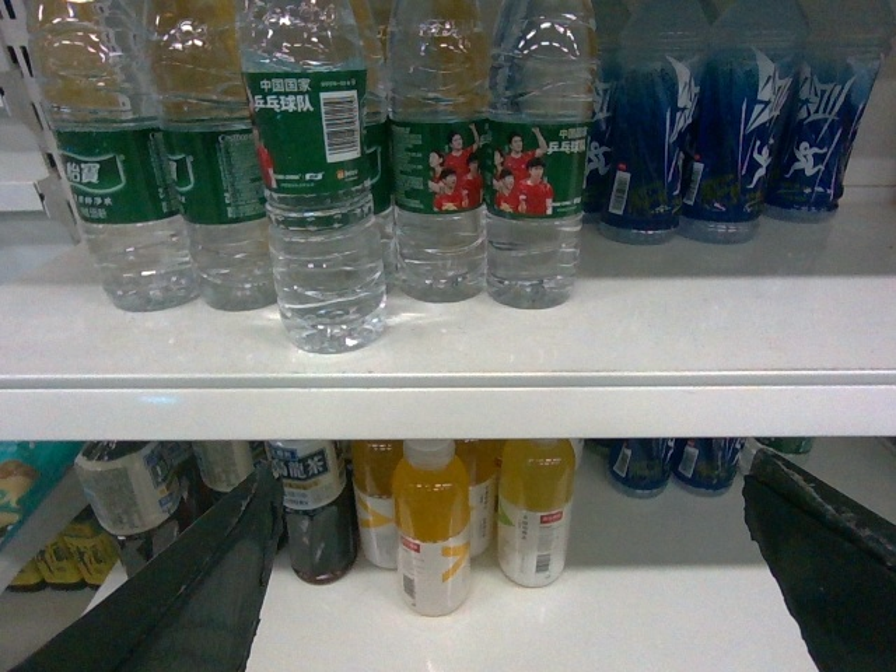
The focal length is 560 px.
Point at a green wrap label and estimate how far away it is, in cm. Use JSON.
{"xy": [114, 168], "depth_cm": 32.6}
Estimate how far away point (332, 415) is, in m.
0.302
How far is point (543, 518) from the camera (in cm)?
48.0
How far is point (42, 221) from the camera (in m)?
0.606
